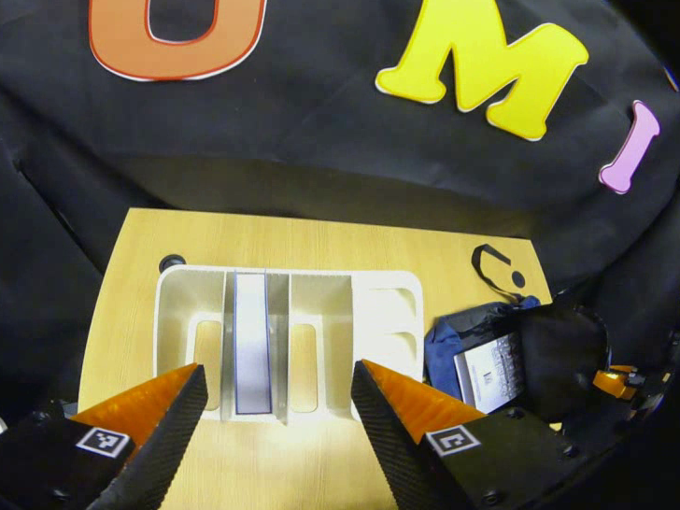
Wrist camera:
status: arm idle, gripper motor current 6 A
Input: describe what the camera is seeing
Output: A two-fingered gripper is over a light wood table with a white divided tray and a dark bag on it, in front of a black backdrop with big colourful letters.
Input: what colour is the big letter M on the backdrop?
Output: yellow
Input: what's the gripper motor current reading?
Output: 6 A
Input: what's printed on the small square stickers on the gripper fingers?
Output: They have black and white fiducial-style marker patterns.
Input: Estimate depth: the surface at column 413, row 332. Report lengths in cm.
Output: 37.8 cm.
Input: Quick one: depth of the surface at column 227, row 223? Report lengths in cm.
Output: 58.7 cm.
